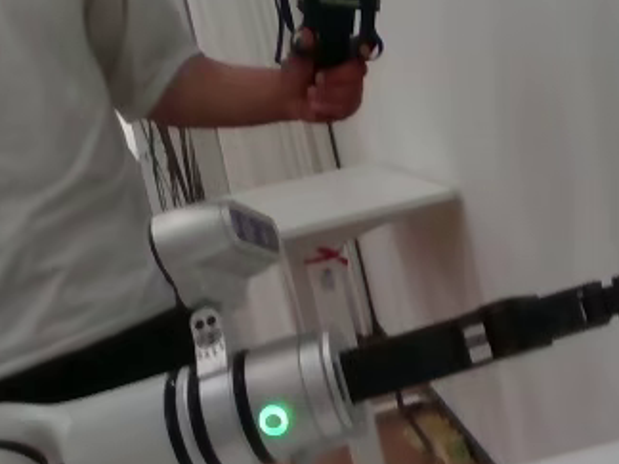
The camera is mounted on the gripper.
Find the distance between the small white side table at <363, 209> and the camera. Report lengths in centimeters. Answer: 219.1
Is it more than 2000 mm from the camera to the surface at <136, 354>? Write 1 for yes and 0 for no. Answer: 0
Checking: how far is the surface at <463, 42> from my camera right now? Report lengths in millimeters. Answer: 1845
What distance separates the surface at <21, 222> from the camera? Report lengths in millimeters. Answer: 1181
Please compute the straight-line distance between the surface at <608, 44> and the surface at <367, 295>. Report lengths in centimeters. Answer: 212.6
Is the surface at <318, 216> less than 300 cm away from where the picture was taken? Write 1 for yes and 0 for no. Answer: 1
